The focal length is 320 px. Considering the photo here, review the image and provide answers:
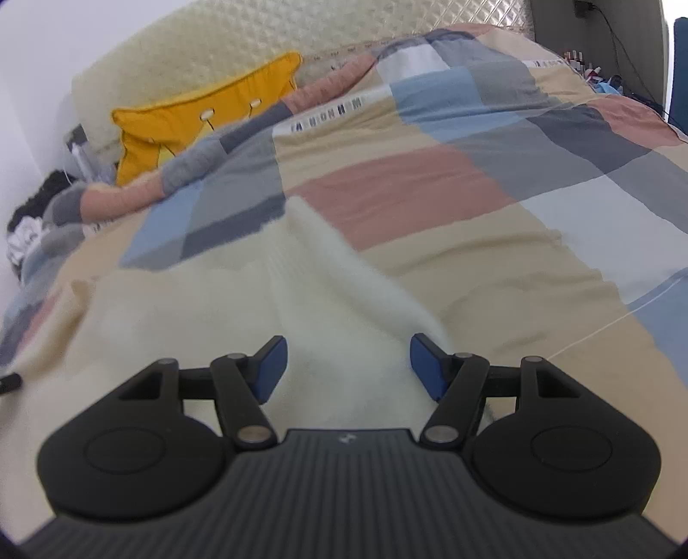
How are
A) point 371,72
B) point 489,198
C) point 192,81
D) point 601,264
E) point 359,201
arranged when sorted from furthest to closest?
point 192,81 → point 371,72 → point 359,201 → point 489,198 → point 601,264

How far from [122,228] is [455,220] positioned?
66.4 cm

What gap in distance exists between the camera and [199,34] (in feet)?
2.498

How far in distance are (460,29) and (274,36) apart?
1.927ft

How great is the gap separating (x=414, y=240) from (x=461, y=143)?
0.229m

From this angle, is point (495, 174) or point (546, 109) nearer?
point (495, 174)

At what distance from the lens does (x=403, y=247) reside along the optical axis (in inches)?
11.22

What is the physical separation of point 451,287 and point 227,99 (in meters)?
0.871

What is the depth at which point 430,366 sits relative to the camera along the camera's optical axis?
109 millimetres

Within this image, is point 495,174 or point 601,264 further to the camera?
point 495,174

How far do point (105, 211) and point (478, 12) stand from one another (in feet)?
4.335

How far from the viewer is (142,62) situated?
76.7 centimetres

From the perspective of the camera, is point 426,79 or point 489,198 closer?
point 489,198

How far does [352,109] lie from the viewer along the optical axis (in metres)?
0.549

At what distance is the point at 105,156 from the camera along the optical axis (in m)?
0.925

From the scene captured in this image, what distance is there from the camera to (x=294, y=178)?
18.22 inches

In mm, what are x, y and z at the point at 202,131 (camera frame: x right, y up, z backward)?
(-418, 378, -760)

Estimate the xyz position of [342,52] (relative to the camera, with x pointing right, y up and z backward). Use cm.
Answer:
(-2.9, 70.2, -87.0)

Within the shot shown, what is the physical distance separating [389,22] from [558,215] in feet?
3.095

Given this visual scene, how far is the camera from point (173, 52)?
777 mm

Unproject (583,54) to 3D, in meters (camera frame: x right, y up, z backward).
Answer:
(1.051, 0.959, -0.891)

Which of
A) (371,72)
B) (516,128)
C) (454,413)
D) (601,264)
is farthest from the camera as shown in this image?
(371,72)

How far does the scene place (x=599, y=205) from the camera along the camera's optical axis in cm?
26.6
